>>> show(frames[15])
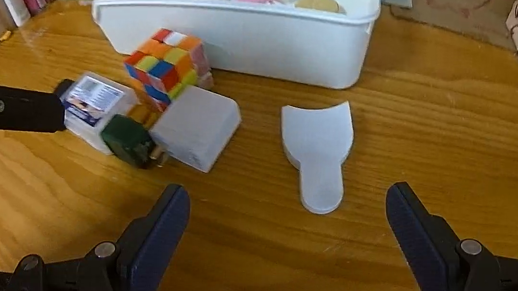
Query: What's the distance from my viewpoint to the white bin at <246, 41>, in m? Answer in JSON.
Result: {"estimate_m": 0.251}
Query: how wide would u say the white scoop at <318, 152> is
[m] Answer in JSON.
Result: {"estimate_m": 0.042}
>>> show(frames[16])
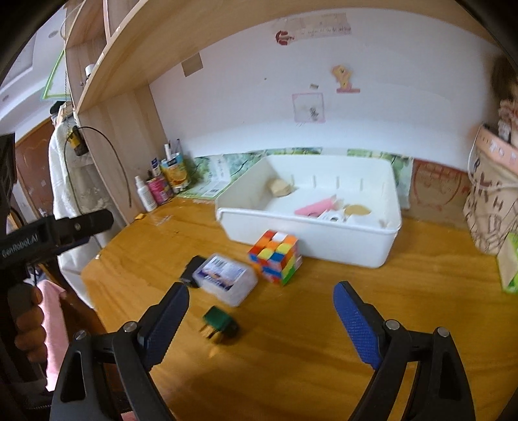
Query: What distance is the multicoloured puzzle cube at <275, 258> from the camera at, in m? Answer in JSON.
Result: {"estimate_m": 0.267}
